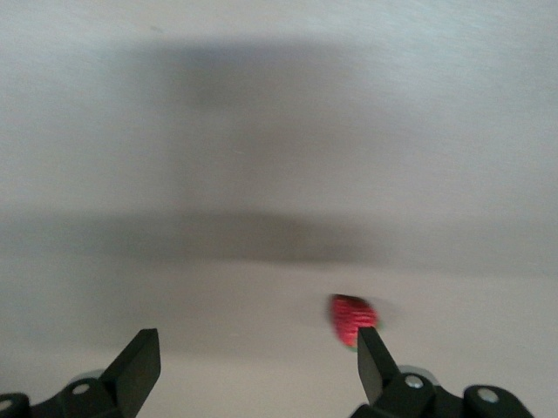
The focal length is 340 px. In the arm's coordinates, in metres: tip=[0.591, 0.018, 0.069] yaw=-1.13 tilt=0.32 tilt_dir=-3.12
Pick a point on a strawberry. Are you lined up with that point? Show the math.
Strawberry: at (353, 313)
Where the gripper would land: (278, 253)
Gap right in the image ≈ 0.053 m
Gap up in the image ≈ -0.042 m
Image right, in the arm's axes = (cos(yaw), sin(yaw)) = (cos(-1.13), sin(-1.13)) = (0.427, -0.904)
Image up, in the arm's axes = (-sin(yaw), cos(yaw)) = (0.904, 0.427)
Move = gap right × image right + gap up × image up = 0.053 × (0.427, -0.904) + (-0.042) × (0.904, 0.427) = (-0.015, -0.066) m
Target = tip + move = (0.591, 0.018) + (-0.015, -0.066) = (0.576, -0.048) m
Distance to move = √((-0.015)² + (-0.066)²) = 0.068 m
Lined up (within 0.02 m)? 0.068 ≥ 0.02, so no
